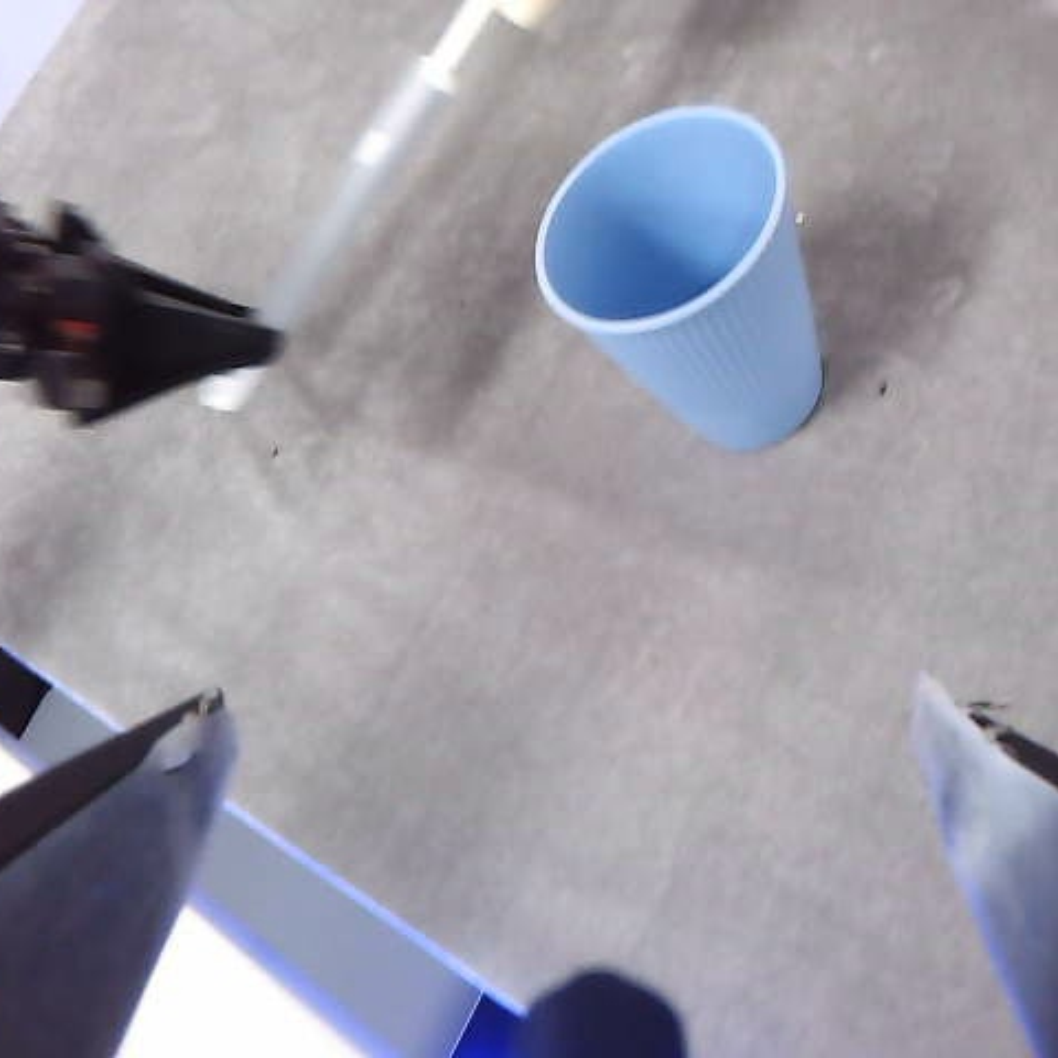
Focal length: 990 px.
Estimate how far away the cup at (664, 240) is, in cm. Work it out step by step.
True size ≈ 11.3 cm
Edges: (641, 119), (701, 433)
Size in the image = sqrt((701 - 641)^2 + (433 - 119)^2) = 320 px
Distance from the camera = focal length * true size / size in the image = 990 * 11.3 / 320 = 35.0 cm
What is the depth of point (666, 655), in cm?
36.9
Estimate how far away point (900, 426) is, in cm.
36.5
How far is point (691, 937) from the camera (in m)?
0.327
